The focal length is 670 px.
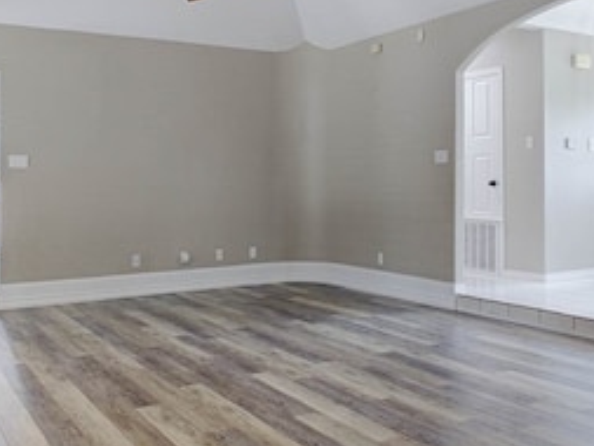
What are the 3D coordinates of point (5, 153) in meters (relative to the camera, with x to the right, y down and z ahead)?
(-2.80, -0.68, 6.46)

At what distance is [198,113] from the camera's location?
756 cm

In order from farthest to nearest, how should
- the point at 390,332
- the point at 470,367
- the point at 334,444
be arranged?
the point at 390,332 → the point at 470,367 → the point at 334,444

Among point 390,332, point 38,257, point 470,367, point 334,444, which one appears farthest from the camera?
point 38,257

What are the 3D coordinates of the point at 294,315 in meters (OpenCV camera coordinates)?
(-0.02, 0.81, 6.03)

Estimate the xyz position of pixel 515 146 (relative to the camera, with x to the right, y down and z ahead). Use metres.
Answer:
(2.35, -0.84, 7.13)

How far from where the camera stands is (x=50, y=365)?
452cm

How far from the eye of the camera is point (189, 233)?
7561 millimetres

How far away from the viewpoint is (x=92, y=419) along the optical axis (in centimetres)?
351

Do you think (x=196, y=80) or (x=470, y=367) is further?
(x=196, y=80)

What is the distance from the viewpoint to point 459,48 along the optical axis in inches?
240

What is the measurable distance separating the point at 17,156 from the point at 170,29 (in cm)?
207

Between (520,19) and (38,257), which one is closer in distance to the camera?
(520,19)

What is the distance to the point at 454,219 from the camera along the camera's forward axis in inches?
246

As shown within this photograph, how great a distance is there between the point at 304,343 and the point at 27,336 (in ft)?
7.09

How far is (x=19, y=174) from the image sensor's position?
6.53 meters

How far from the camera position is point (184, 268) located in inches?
297

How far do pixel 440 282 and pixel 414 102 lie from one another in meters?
1.80

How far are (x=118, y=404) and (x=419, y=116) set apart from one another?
4.14 meters

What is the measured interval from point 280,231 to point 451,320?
2.95 meters

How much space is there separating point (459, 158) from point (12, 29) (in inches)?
176

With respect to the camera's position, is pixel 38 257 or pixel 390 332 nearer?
pixel 390 332

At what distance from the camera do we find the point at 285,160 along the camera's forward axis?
811 cm
